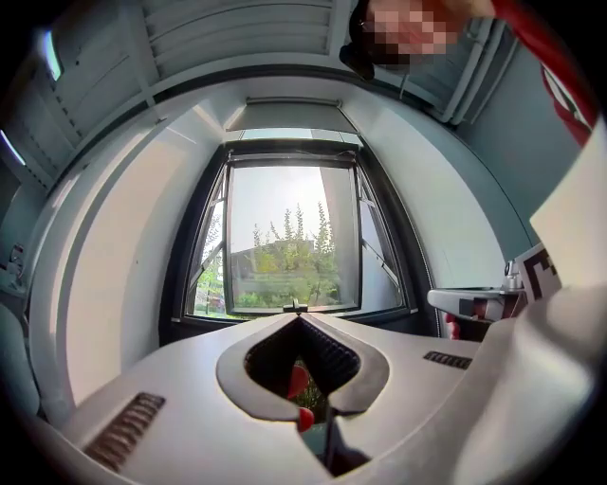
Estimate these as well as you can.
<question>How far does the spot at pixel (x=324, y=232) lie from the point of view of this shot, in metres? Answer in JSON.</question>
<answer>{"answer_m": 0.713}</answer>
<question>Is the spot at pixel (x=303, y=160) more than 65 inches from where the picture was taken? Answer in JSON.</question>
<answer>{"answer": false}</answer>
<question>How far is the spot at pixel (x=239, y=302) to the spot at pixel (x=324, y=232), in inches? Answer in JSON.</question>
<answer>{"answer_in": 22.0}</answer>
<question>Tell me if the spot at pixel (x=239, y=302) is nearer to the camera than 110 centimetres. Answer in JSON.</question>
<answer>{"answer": true}</answer>
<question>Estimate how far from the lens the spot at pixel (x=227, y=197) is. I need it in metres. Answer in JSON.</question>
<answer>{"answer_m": 0.635}</answer>
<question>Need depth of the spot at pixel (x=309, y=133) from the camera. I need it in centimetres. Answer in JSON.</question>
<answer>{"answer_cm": 64.3}</answer>
